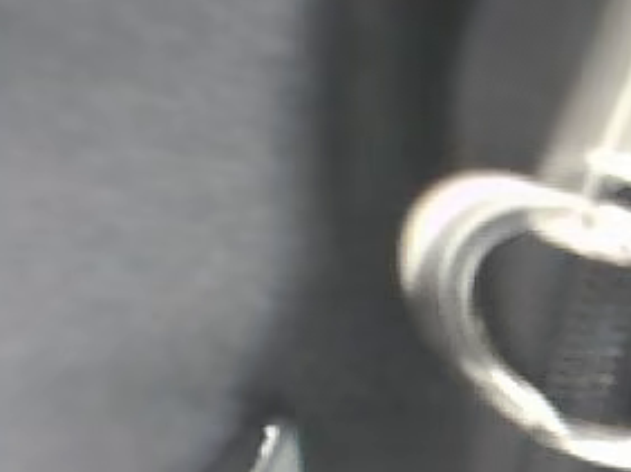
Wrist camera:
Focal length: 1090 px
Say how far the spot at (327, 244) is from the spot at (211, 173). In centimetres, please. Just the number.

1.5

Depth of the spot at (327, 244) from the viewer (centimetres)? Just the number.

12.0

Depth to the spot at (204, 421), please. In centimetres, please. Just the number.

12.4

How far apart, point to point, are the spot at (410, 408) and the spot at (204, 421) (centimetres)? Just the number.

2.3

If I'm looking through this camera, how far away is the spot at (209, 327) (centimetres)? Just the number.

12.3

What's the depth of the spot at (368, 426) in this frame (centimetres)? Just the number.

12.4

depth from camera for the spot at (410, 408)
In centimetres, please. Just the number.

12.2

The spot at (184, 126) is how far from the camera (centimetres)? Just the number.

11.7

